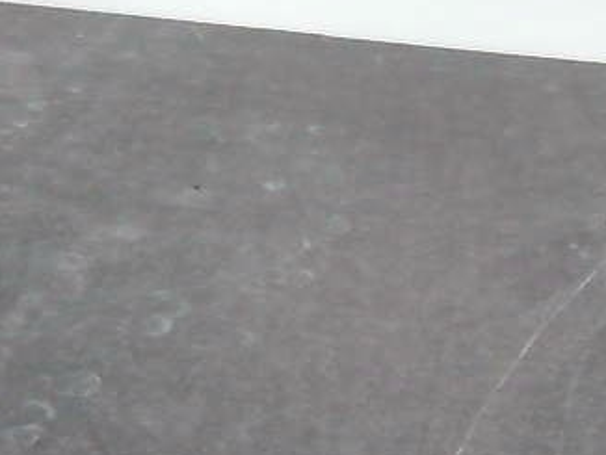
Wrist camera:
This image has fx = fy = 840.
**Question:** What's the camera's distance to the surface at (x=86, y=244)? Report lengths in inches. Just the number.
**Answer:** 15.8

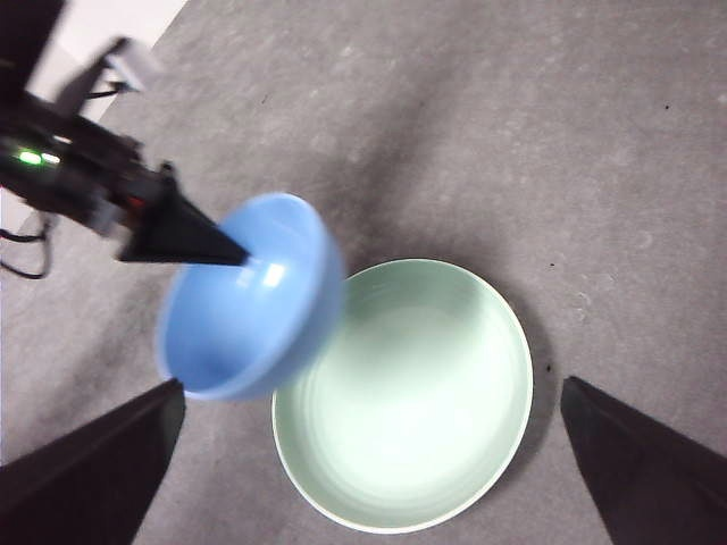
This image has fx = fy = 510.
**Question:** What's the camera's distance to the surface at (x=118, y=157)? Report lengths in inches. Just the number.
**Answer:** 12.0

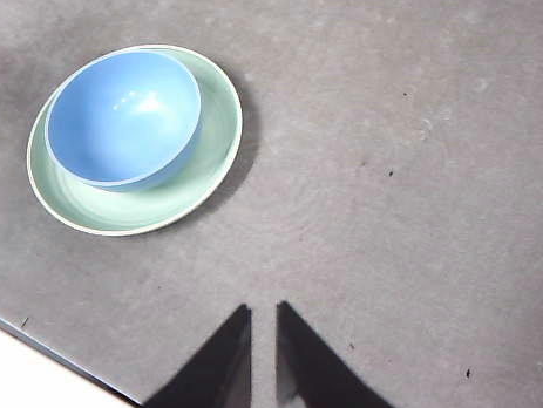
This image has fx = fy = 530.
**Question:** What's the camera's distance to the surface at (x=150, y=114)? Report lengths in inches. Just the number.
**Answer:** 19.2

